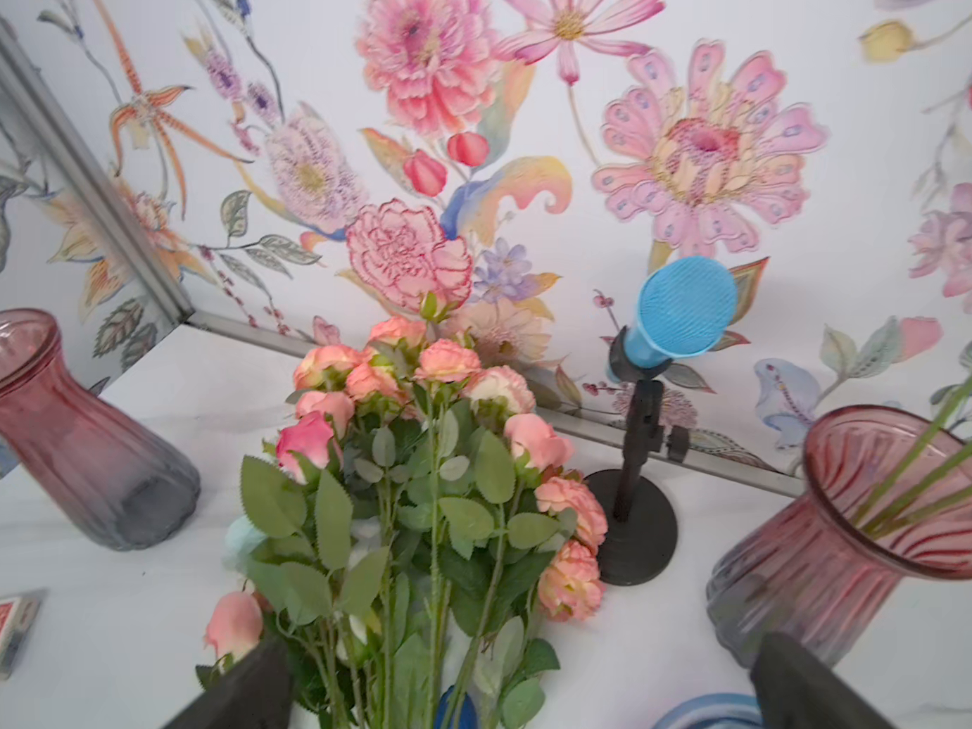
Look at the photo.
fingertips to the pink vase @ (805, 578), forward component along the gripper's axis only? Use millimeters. About 163 millimeters.
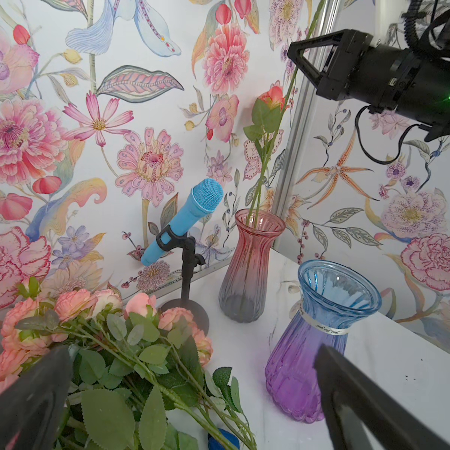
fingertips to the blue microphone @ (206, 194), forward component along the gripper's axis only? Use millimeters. About 296 millimeters.
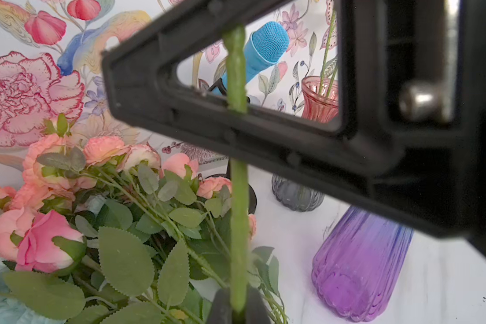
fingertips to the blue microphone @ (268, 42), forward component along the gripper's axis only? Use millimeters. About 322 millimeters.
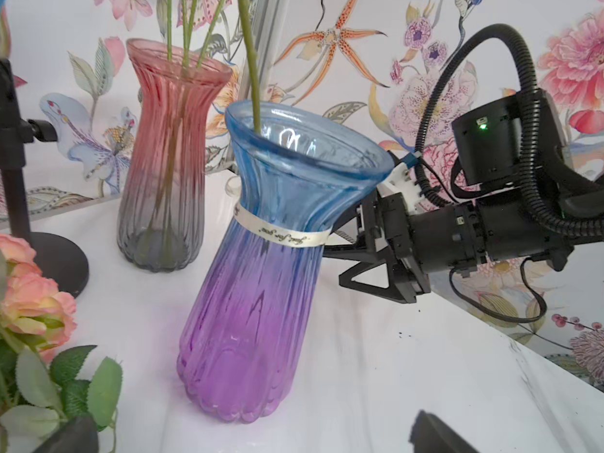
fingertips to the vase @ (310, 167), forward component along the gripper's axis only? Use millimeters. About 91 millimeters.
